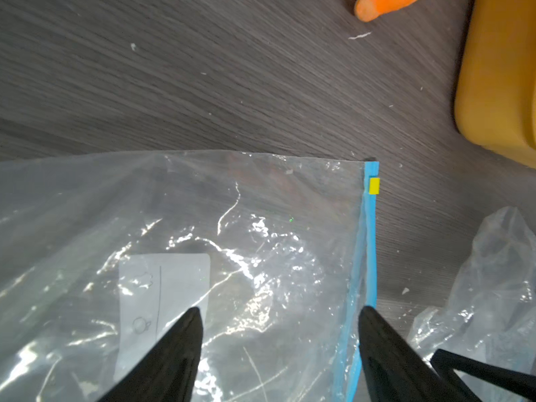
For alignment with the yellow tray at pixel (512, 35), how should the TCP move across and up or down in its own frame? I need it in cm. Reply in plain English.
To center the yellow tray at pixel (512, 35) on the tool axis, the gripper moves 19.1 centimetres to the right and 11.3 centimetres up.

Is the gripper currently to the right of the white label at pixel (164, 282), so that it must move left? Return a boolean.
True

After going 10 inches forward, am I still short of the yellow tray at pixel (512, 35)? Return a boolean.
False

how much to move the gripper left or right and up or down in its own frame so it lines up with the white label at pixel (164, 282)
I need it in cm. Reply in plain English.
In the gripper's own frame, pointing the fingers straight at the white label at pixel (164, 282) calls for a shift of 7.1 centimetres to the left and 2.3 centimetres down.

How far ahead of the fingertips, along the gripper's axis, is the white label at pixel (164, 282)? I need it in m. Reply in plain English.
Along where the gripper points, the separation between its tips and the white label at pixel (164, 282) is 0.041 metres.

